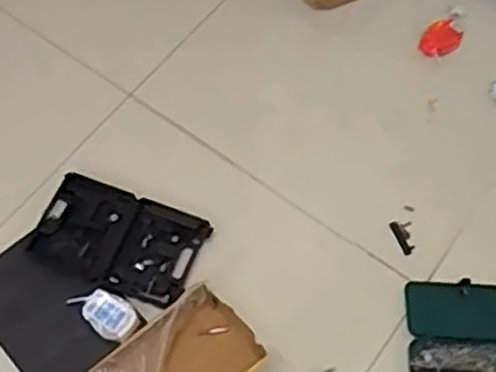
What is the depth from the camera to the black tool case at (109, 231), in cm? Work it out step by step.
Opposite edges: (43, 213), (191, 268)
True size parallel to the image plane: about 33.6 cm
Size in pixels = sqrt((191 - 43)^2 + (268 - 213)^2) = 158 px
Focal length: about 750 px
Depth = focal length * true size / size in pixels = 750 * 33.6 / 158 = 159.5 cm
